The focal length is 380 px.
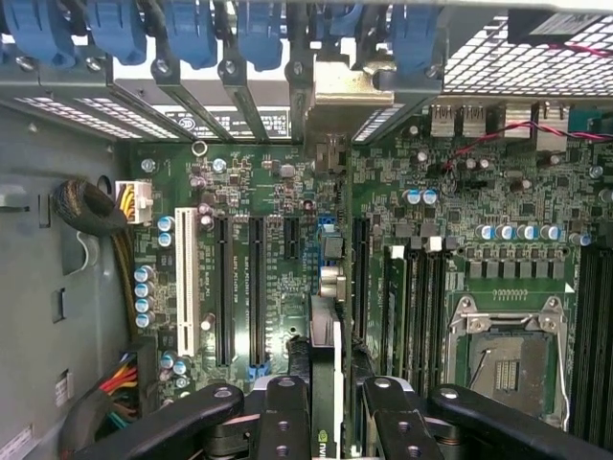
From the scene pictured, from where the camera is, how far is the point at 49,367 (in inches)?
6.37

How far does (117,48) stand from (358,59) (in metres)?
0.069

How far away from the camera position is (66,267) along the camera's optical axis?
0.173 m

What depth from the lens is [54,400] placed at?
0.540 feet

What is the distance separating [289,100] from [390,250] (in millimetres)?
111

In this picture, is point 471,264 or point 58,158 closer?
point 58,158

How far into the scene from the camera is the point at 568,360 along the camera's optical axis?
23.8 centimetres

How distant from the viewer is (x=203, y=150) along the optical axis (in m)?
0.222

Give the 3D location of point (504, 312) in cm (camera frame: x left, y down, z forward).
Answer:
(-12.3, 4.9, 23.3)

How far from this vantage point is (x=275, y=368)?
232mm

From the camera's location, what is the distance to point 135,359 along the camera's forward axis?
0.683 ft

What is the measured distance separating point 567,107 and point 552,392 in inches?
6.83

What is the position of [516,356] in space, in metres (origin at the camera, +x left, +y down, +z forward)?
(-0.132, 0.076, 0.234)

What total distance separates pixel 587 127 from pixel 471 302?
0.124m

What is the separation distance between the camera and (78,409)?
6.78 inches

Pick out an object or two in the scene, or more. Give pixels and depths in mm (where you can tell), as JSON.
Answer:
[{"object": "gpu", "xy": [326, 375]}, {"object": "empty CPU socket", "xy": [508, 355], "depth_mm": 234}]

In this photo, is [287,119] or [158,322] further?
[158,322]
